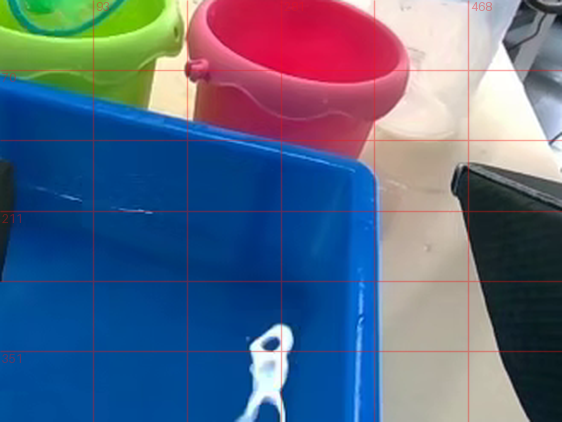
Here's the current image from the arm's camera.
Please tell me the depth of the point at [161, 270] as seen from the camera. Maybe 0.301 m.
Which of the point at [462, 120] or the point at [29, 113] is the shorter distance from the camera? The point at [29, 113] is in front.
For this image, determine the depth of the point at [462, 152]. That's 0.457 m.
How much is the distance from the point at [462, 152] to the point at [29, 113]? Somewhere around 0.291 m.
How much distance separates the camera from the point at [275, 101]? Roughly 0.292 m.
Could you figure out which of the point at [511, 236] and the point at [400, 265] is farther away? I think the point at [400, 265].
